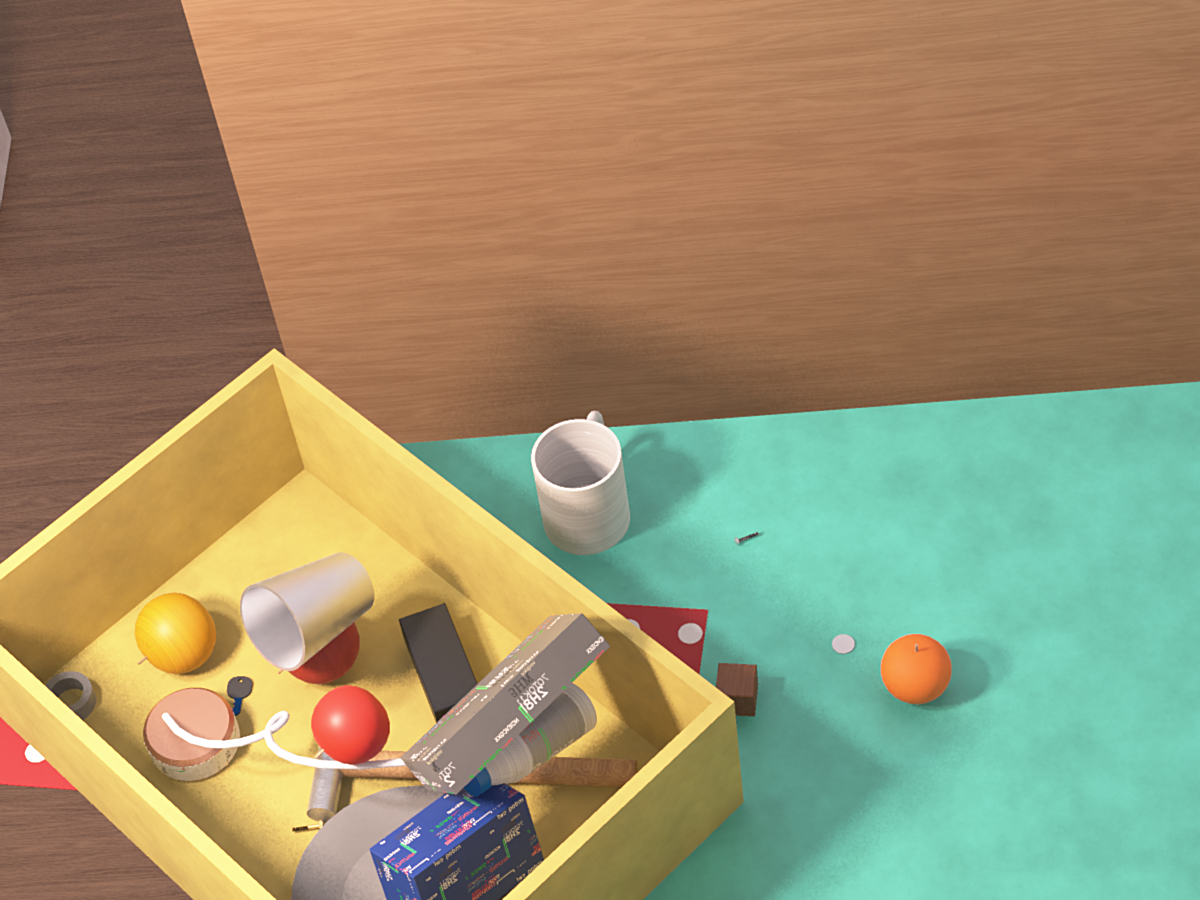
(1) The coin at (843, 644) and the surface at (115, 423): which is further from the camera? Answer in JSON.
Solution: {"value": "surface at (115, 423)"}
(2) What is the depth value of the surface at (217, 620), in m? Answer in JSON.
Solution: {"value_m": 2.51}
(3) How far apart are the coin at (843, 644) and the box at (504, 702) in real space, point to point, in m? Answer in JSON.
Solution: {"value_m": 0.39}
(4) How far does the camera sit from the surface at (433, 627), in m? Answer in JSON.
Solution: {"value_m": 2.44}
